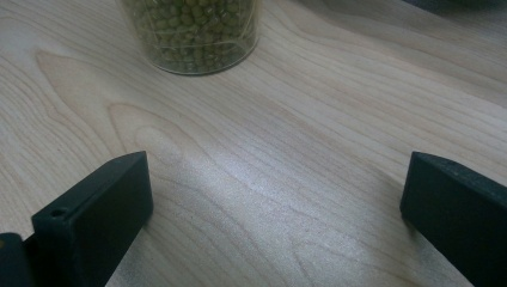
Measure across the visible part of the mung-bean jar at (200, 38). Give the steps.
Physical size: about 5.7 cm
Edges: (139, 38), (256, 38)
Size in the image = 256 - 139 = 117 px
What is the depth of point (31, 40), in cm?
14.5
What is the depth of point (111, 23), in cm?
15.0
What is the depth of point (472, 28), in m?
0.146
